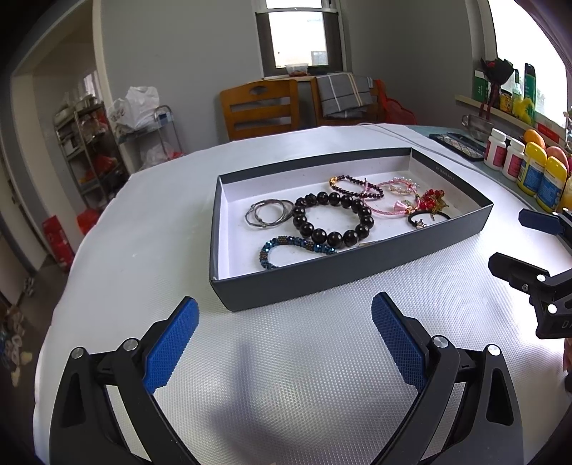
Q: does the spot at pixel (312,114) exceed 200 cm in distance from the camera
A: no
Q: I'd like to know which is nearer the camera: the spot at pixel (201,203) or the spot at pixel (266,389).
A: the spot at pixel (266,389)
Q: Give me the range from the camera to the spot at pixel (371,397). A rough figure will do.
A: about 10 cm
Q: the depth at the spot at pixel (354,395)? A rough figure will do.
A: about 11 cm
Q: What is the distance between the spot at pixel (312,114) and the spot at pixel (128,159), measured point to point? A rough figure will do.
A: about 113 cm
